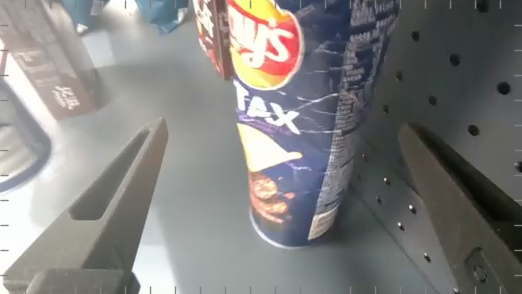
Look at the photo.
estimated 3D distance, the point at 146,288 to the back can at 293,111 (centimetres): 18.0
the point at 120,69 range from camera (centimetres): 39.2
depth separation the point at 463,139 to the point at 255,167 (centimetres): 3.3
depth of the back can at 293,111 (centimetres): 13.6
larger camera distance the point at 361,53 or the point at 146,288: point at 146,288
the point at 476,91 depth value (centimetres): 13.4
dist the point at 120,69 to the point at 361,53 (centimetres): 36.0
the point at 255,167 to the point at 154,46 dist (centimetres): 32.9
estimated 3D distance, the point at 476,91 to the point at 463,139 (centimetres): 2.6
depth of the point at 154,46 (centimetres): 42.9
